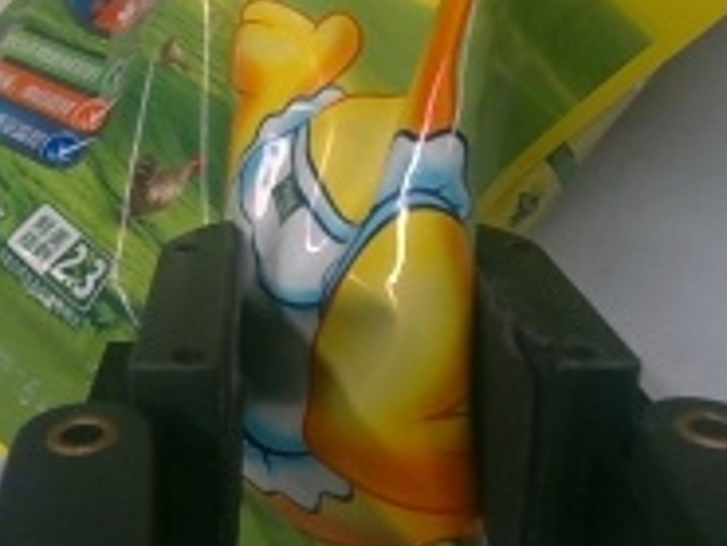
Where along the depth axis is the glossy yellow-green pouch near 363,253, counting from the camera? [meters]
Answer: Roughly 0.081m from the viewpoint.
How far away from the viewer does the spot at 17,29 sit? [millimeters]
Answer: I'd say 140mm.
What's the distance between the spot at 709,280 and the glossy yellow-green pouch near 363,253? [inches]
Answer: Around 2.5in, point to point.
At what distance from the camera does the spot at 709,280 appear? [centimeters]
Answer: About 12.4cm from the camera.
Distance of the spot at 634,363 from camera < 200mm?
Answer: yes
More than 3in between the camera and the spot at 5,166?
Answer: yes
